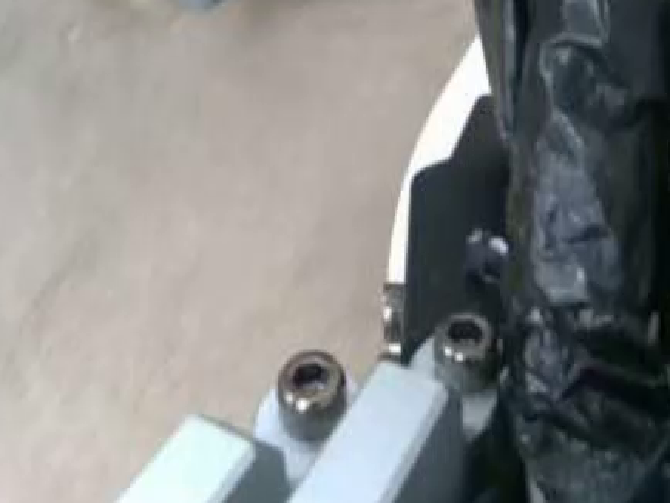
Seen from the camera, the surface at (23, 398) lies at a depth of 0.52 metres.
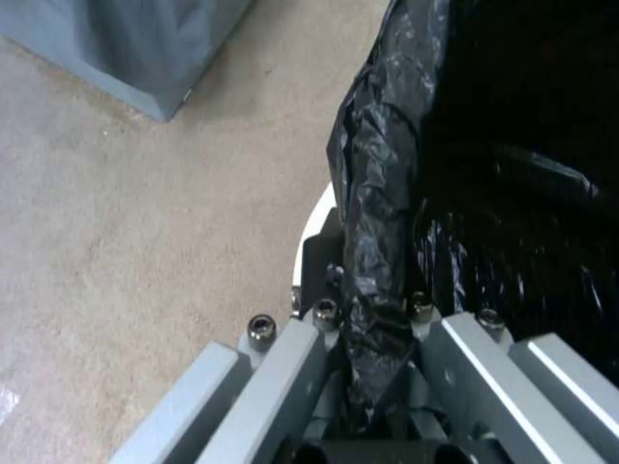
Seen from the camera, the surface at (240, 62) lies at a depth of 0.62 metres.
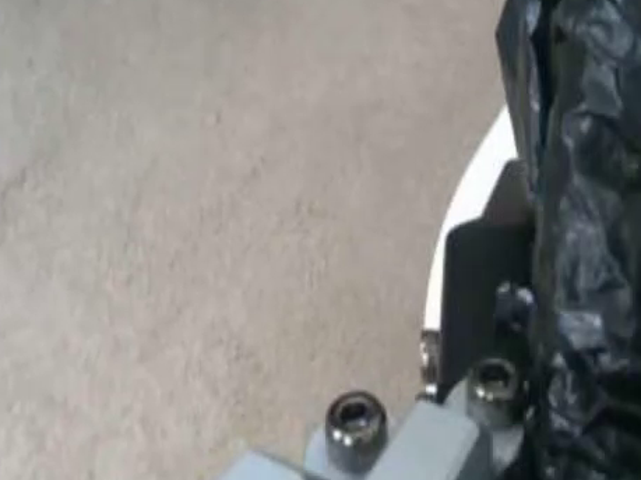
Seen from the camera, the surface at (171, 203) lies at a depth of 0.52 metres.
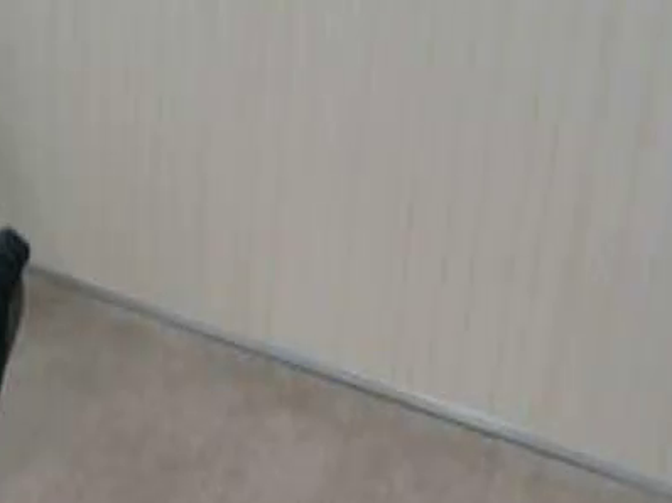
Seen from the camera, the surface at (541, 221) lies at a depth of 0.87 metres.
